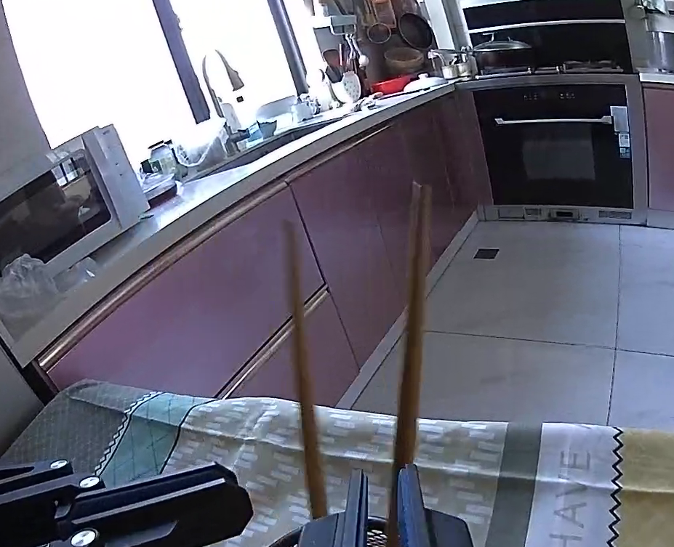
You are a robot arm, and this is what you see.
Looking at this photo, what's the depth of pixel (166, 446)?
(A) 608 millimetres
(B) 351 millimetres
B

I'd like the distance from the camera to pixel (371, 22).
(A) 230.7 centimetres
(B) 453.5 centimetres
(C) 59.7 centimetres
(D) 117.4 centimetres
A

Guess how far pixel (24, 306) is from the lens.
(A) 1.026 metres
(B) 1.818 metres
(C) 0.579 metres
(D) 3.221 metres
C

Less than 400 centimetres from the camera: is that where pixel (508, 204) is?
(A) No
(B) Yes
B

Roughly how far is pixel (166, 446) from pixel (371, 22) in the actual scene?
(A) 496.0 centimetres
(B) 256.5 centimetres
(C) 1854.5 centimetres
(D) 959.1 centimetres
B

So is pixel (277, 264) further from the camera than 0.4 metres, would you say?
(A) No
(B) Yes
B

